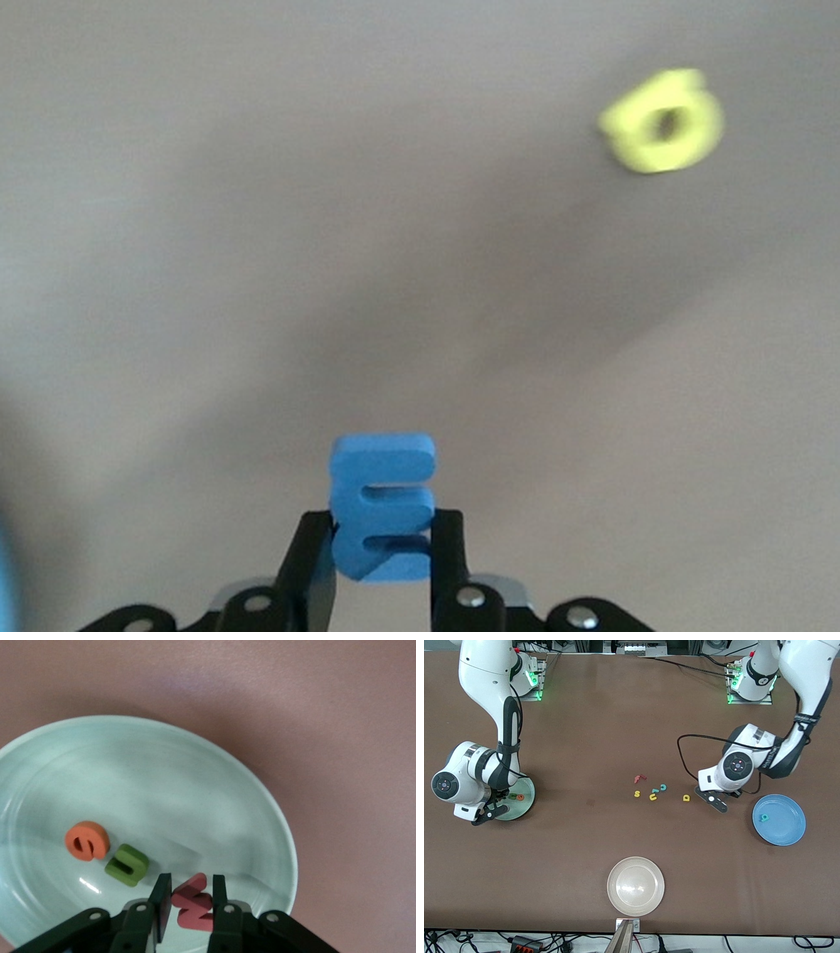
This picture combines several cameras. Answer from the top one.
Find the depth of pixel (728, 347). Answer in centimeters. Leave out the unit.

21.6

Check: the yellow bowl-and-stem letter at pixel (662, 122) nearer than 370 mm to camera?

yes

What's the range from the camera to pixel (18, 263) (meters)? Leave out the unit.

0.205

